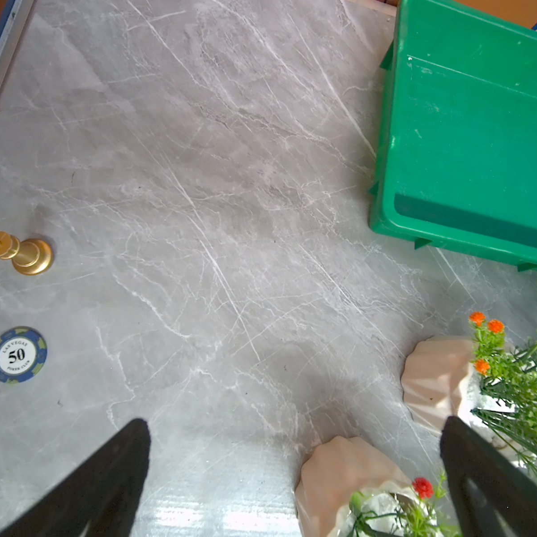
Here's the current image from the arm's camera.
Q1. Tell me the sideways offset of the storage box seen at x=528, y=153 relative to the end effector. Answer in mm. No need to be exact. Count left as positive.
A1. -287

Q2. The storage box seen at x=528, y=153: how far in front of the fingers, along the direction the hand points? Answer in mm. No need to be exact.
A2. 329

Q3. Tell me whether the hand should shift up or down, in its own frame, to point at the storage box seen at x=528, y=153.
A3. up

